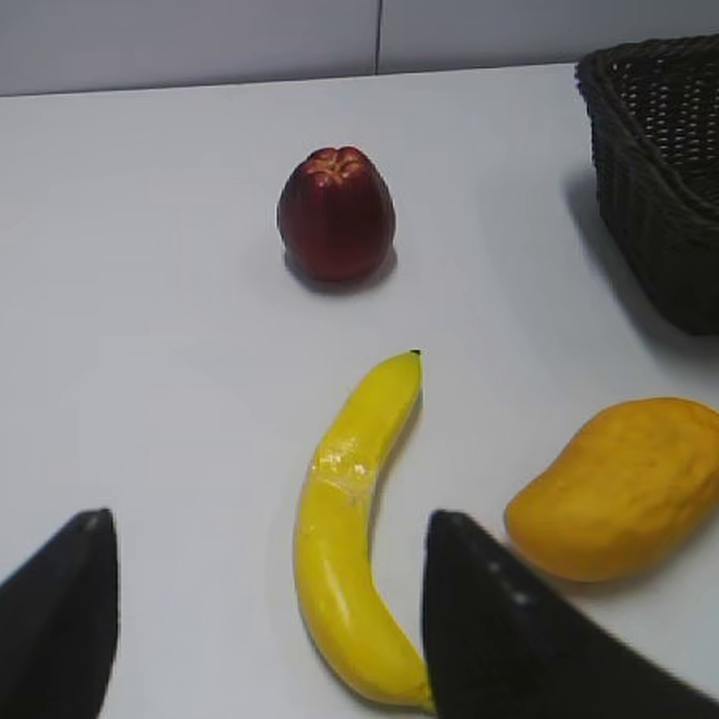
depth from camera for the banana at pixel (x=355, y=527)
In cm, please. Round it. 35 cm
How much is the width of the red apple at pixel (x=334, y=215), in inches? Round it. 3 in
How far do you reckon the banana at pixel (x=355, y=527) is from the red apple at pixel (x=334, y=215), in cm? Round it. 19 cm
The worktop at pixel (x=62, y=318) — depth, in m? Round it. 0.48 m
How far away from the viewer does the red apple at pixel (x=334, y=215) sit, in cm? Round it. 45 cm
